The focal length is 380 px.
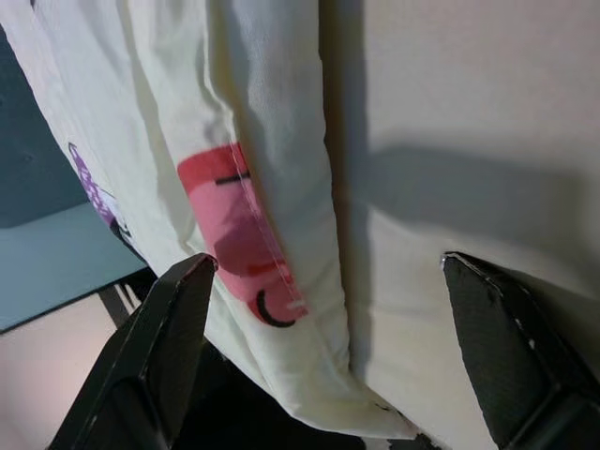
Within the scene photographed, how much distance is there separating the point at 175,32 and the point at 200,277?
0.207ft

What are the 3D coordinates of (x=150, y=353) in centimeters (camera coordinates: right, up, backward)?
(-2.8, -2.3, -6.9)

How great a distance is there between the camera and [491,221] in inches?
3.72

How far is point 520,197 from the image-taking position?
3.38 inches

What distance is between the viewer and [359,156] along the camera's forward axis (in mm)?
120

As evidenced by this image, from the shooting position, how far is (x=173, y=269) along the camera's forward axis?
9.4 cm

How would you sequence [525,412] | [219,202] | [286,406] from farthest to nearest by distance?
1. [286,406]
2. [219,202]
3. [525,412]

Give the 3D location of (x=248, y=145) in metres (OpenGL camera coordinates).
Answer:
(-0.014, 0.021, -0.098)

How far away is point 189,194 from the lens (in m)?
0.116

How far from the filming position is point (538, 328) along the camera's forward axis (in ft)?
0.240

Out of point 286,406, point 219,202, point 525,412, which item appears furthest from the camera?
point 286,406

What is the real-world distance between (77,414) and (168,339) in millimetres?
19

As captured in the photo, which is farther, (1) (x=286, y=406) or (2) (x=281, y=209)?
(1) (x=286, y=406)

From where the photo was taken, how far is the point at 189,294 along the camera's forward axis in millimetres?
88

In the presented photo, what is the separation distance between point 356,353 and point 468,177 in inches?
5.98

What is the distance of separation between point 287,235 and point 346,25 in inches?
2.36

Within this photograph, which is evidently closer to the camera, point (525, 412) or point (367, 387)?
point (525, 412)

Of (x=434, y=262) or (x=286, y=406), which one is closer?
(x=434, y=262)

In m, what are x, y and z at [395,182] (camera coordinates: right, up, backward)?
(0.027, 0.013, -0.113)

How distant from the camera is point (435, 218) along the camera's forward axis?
0.108 metres

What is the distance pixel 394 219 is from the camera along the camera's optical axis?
12.3 cm

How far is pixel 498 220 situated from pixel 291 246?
58mm

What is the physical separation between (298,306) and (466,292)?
66mm
